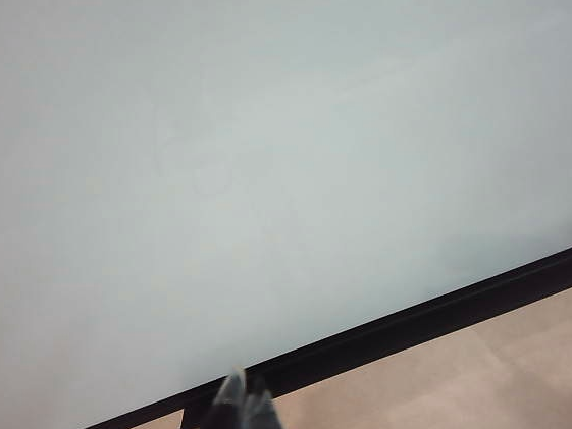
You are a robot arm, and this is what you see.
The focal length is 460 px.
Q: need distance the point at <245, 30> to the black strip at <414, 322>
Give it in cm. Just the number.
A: 27.7
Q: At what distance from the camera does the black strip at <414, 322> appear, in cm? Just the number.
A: 40.5
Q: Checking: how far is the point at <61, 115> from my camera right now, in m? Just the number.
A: 0.296
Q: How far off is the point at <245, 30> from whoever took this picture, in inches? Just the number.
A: 11.4
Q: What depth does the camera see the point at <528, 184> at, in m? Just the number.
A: 0.380
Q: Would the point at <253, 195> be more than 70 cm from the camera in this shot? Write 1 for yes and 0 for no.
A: 0
